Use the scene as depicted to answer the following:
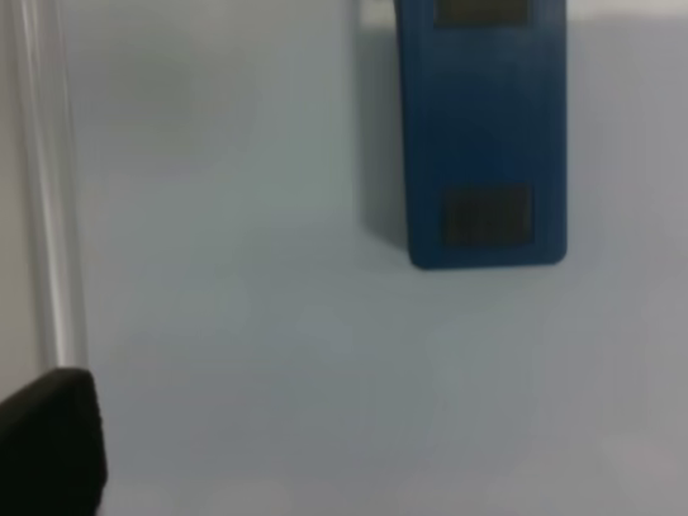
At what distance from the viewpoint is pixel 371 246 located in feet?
0.926

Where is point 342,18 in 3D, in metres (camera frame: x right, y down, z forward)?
(0.000, -0.087, 0.278)

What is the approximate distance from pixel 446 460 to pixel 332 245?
90 millimetres

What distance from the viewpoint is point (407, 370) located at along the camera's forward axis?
284 mm

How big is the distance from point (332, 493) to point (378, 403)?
0.038m

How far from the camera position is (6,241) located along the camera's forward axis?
28.6cm

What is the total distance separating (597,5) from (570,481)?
0.563 feet

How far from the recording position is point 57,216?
28.5 cm

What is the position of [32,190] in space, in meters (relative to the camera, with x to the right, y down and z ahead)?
(-0.114, -0.025, 0.284)

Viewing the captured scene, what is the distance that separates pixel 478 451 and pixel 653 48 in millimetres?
157

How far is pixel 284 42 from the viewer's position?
0.916ft

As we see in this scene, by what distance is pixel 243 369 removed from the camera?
288mm

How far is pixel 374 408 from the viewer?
0.940 ft

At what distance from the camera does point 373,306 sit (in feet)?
0.929

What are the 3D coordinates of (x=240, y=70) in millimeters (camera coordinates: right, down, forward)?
(-38, -68, 278)

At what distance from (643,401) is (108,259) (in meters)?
0.201

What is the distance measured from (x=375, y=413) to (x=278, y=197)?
8.8 cm

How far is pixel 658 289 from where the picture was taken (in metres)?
0.277
